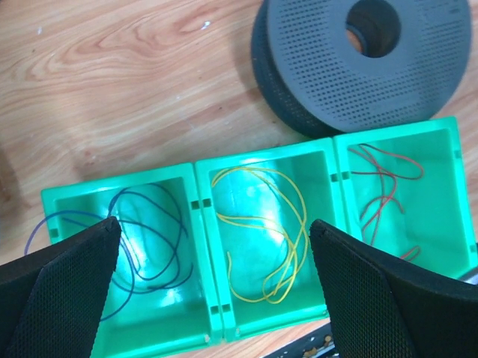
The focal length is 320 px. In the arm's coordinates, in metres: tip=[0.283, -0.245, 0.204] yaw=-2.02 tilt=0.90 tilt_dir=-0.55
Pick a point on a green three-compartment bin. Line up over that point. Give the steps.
Green three-compartment bin: pixel (168, 201)
Spot straight below the gripper: (198, 207)
Offset right in the picture ≈ -0.026 m
Offset up in the picture ≈ 0.002 m
Picture right, in the arm's axes = (cos(yaw), sin(yaw)) = (cos(-2.02), sin(-2.02)) = (-0.434, -0.901)
Picture up, in the arm's axes = (-sin(yaw), cos(yaw)) = (0.901, -0.434)
Move = offset right × picture right + offset up × picture up = -0.026 × (-0.434, -0.901) + 0.002 × (0.901, -0.434) = (0.013, 0.023) m
New position = tip + move = (0.283, -0.245) + (0.013, 0.023) = (0.296, -0.222) m
Distance to move = √(0.013² + 0.023²) = 0.026 m
Lined up already (within 0.02 m)? 0.026 ≥ 0.02, so no
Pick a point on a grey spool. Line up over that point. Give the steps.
Grey spool: pixel (336, 88)
Spot straight below the gripper: (198, 207)
Offset right in the picture ≈ 0.122 m
Offset up in the picture ≈ 0.106 m
Picture right, in the arm's axes = (cos(yaw), sin(yaw)) = (cos(-2.02), sin(-2.02)) = (-0.434, -0.901)
Picture up, in the arm's axes = (-sin(yaw), cos(yaw)) = (0.901, -0.434)
Move = offset right × picture right + offset up × picture up = 0.122 × (-0.434, -0.901) + 0.106 × (0.901, -0.434) = (0.043, -0.156) m
New position = tip + move = (0.283, -0.245) + (0.043, -0.156) = (0.326, -0.401) m
Distance to move = √(0.043² + (-0.156)²) = 0.162 m
Lined up already (within 0.02 m)? 0.162 ≥ 0.02, so no
